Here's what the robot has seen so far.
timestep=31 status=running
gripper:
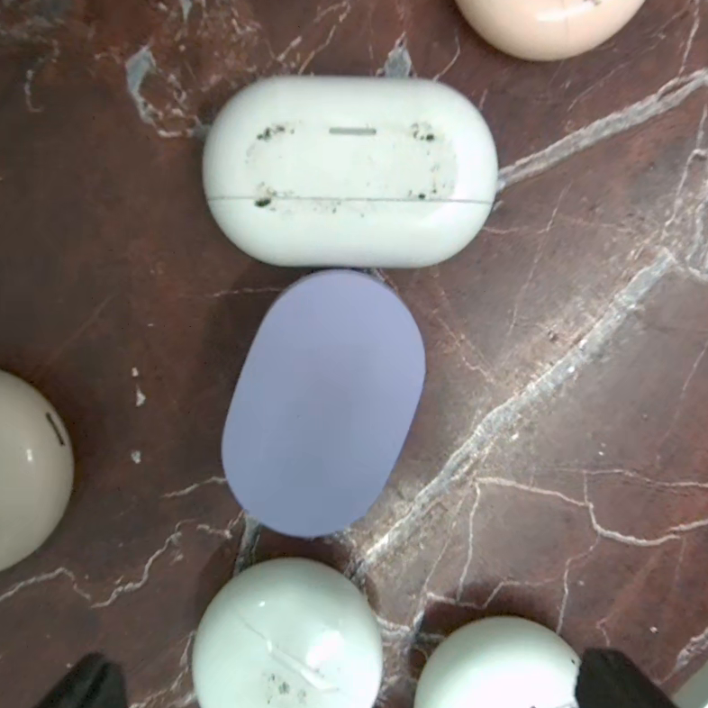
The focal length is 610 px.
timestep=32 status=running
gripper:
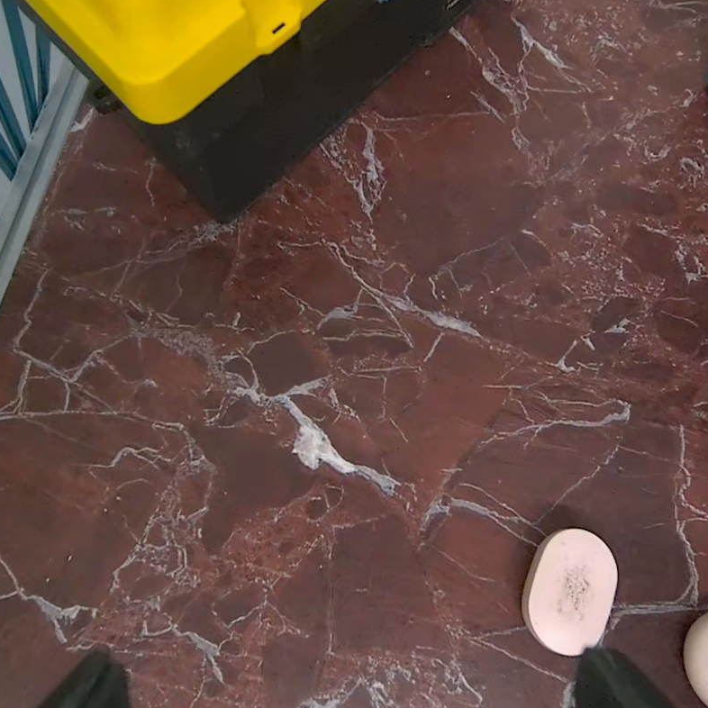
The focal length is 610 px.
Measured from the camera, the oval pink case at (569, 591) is 0.311 meters away.
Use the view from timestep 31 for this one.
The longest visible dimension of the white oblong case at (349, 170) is 0.066 meters.
